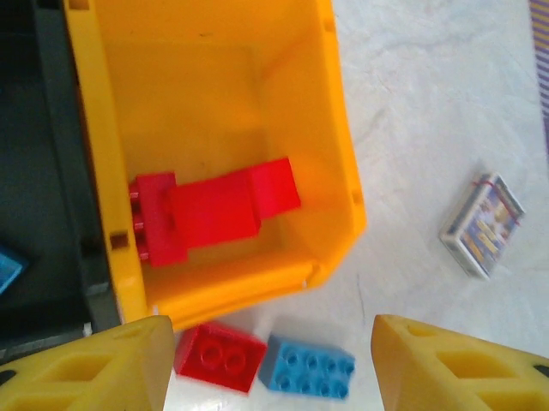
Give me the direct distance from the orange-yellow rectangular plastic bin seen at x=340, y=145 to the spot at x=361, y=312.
Looks like 15.6 cm.
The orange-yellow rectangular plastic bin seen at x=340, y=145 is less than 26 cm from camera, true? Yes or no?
yes
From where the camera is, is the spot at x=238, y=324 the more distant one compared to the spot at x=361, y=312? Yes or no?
no
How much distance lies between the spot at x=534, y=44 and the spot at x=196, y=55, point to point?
I'd say 39.7 cm.
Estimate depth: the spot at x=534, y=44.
The camera is 38.1 cm from the spot at x=534, y=44.
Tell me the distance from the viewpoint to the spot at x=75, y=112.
Approximately 12.1 cm.
